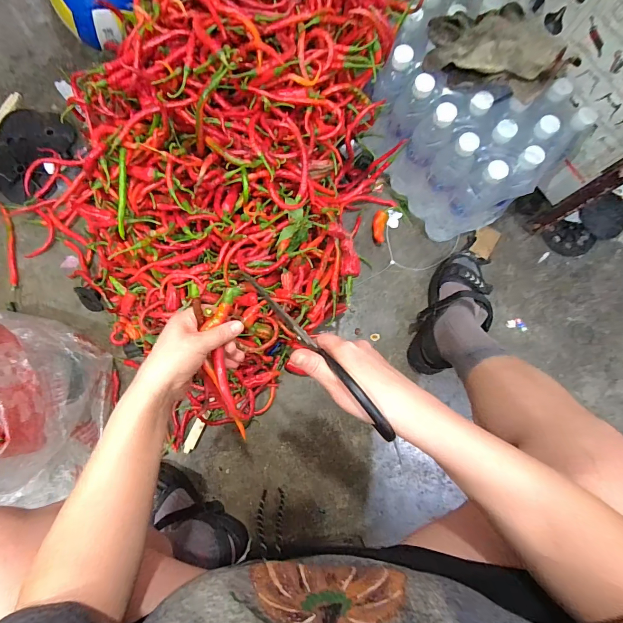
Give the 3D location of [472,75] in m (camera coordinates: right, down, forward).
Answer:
(0.242, -0.359, 0.582)

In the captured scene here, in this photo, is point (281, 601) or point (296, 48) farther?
point (296, 48)

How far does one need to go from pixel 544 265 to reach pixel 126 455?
845 mm

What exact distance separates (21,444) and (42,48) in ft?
2.95

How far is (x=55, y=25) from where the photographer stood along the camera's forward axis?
813 mm

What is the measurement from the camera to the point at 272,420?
2.274 feet

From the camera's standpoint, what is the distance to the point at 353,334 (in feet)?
2.42

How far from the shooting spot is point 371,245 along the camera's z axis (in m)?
0.77

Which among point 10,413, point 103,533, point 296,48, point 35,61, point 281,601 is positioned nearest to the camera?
point 281,601

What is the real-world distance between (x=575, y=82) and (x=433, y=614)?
75.6 cm

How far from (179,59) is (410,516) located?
89.3 cm

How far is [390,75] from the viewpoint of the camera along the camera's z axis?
638 millimetres

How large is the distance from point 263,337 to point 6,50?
3.050 feet

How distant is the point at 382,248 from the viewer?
77.5 cm

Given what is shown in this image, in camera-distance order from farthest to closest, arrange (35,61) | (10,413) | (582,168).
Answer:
(35,61)
(582,168)
(10,413)

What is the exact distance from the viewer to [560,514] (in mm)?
259

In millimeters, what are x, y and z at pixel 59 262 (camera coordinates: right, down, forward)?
(-536, -101, 714)

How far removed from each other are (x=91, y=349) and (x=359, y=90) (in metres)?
0.68

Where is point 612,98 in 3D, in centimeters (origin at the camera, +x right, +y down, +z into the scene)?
(44.8, -31.8, 58.8)

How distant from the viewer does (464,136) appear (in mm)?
592

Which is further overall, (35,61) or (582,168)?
(35,61)

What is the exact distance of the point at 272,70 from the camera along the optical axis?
54.4cm
